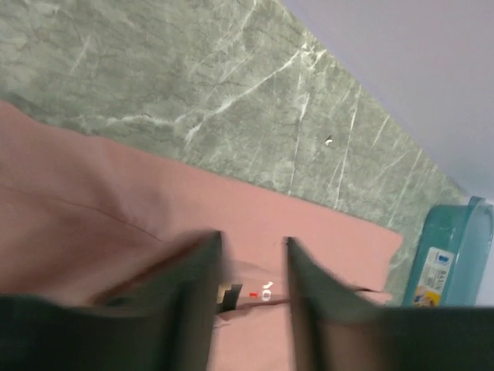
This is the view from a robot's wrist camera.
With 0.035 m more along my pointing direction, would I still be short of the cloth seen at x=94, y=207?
Yes
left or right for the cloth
Left
